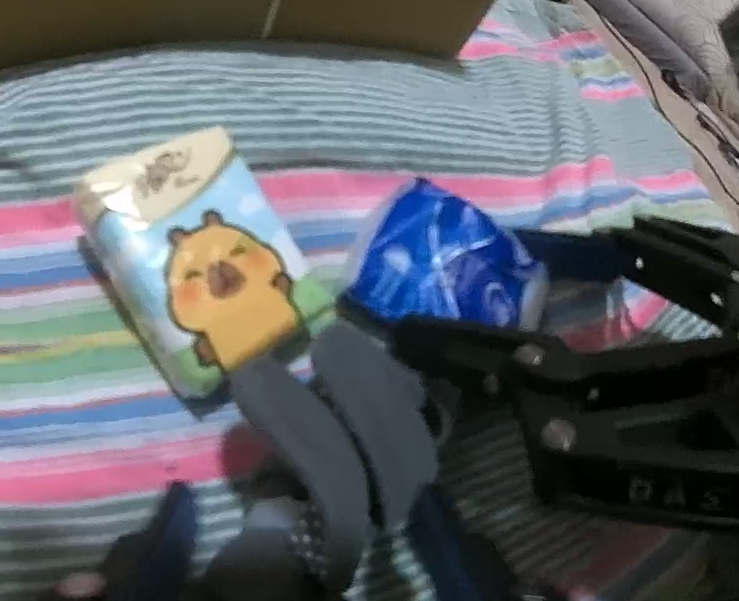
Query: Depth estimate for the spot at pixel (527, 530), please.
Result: 14.4 centimetres
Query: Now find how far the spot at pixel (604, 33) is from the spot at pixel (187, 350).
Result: 70.3 centimetres
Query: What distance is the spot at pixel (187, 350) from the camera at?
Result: 10.4 centimetres
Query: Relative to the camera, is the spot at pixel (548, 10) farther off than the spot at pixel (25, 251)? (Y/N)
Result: Y
